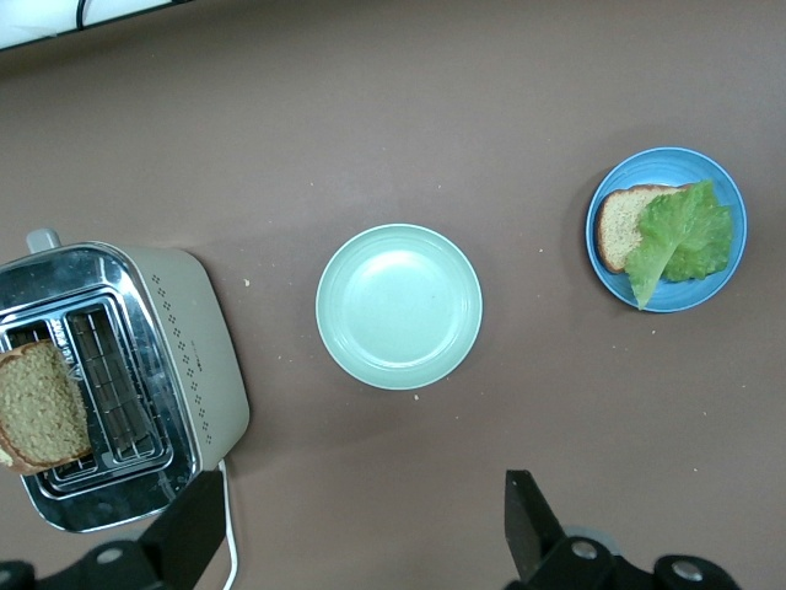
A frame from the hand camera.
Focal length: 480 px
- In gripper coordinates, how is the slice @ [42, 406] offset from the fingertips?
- left: 29.0 centimeters / down: 4.8 centimeters / forward: 23.0 centimeters
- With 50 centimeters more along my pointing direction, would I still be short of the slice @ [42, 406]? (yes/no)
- no
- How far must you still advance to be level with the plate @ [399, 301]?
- ~42.6 centimeters
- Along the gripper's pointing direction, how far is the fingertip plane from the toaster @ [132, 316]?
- ~24.6 centimeters
